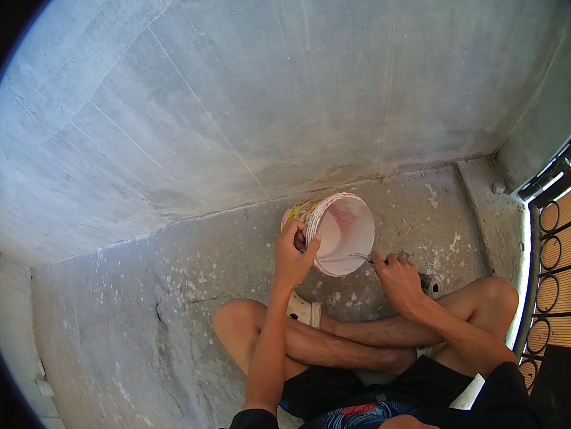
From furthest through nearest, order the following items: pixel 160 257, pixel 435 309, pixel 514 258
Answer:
pixel 160 257, pixel 514 258, pixel 435 309

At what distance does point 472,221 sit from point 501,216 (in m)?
0.113

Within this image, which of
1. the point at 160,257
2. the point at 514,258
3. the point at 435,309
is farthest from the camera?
the point at 160,257

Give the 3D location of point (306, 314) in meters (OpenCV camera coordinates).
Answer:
(0.044, 0.234, 0.477)

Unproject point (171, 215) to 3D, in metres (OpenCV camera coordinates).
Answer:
(-0.402, 0.003, 0.703)

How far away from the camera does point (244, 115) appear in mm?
366

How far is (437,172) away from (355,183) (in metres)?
0.271

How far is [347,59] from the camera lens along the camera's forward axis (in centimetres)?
26.5

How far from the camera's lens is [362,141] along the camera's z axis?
0.452 meters

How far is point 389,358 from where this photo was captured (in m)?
0.382

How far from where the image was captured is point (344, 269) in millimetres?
445

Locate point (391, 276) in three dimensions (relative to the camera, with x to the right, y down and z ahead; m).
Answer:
(0.188, 0.111, 0.352)

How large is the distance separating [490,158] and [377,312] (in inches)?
24.99

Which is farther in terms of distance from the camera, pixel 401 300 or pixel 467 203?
pixel 467 203

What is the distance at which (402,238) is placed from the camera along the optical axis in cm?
53.6

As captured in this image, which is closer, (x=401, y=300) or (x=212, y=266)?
(x=401, y=300)

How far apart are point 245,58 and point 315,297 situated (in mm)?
564

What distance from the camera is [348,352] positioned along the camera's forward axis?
15.68 inches

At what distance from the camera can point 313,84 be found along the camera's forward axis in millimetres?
312

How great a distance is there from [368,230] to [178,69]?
1.580 feet

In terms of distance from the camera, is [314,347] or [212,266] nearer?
[314,347]

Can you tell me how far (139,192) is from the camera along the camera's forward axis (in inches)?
21.27

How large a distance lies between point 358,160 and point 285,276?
1.093 ft
